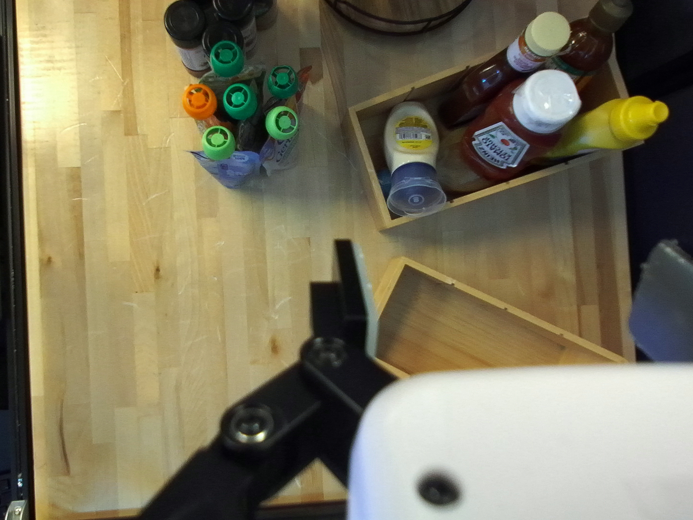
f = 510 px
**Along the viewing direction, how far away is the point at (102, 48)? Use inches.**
23.8

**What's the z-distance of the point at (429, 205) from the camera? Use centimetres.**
56.4

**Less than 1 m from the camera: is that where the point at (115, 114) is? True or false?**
True

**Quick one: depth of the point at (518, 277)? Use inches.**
26.4

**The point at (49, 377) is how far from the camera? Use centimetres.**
59.4

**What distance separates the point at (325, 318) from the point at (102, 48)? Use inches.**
25.0

